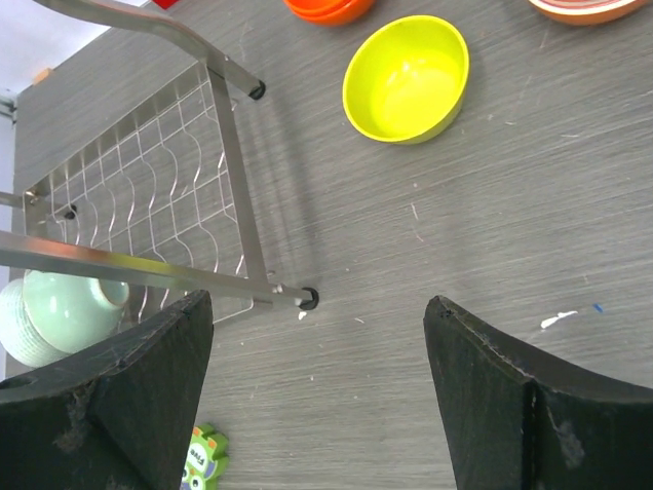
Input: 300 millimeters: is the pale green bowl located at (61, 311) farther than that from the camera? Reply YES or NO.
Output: YES.
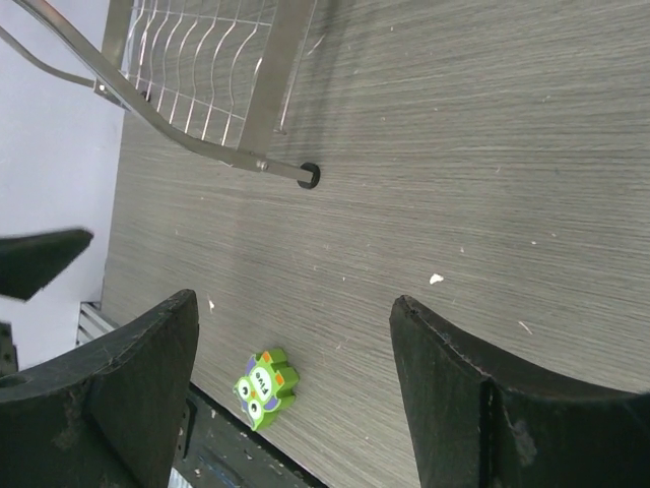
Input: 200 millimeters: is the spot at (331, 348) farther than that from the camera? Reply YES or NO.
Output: YES.
